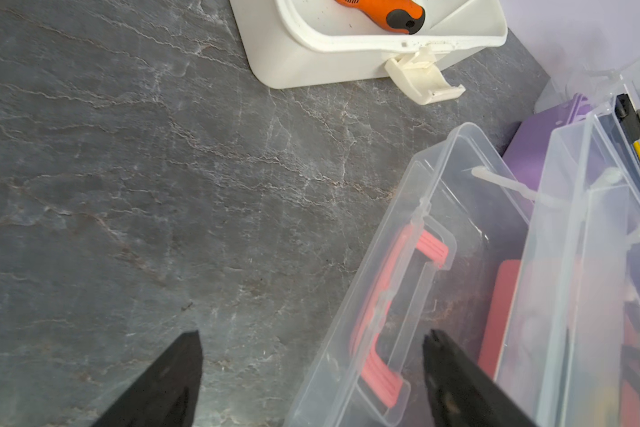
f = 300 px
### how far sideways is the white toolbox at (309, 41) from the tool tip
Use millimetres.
Right 3 mm

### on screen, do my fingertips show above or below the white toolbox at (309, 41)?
Below

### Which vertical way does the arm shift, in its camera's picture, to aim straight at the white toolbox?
Up

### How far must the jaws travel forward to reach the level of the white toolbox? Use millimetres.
118 mm

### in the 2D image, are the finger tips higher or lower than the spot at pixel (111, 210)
Lower

